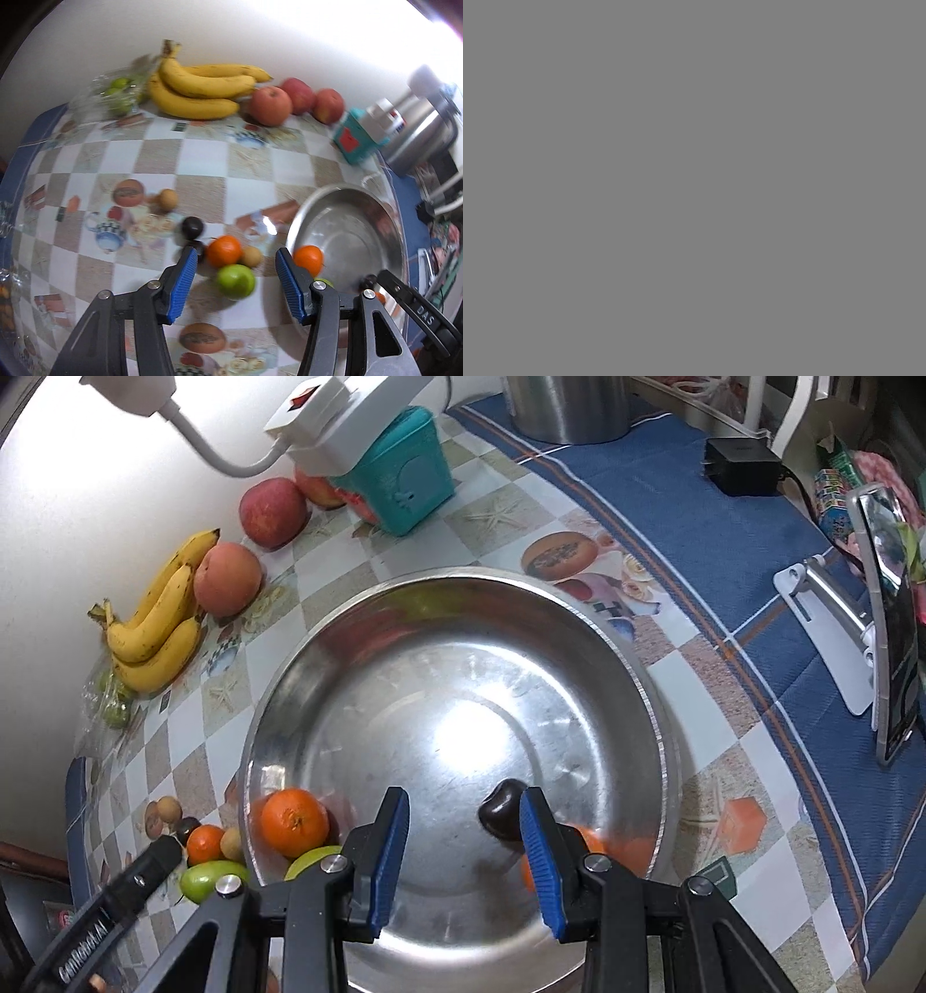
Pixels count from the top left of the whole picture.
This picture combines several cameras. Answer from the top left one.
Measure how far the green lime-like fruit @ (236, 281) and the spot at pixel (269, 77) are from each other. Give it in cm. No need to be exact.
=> Close to 33 cm.
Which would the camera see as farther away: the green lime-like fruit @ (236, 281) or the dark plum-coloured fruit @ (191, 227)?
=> The farther one is the dark plum-coloured fruit.
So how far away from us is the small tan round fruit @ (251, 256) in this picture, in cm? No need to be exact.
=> About 18 cm.
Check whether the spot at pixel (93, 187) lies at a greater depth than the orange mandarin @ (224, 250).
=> Yes.
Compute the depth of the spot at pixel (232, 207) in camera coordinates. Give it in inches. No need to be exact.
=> Estimated at 9 in.
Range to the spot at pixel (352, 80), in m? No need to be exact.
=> The camera is 0.29 m from the spot at pixel (352, 80).
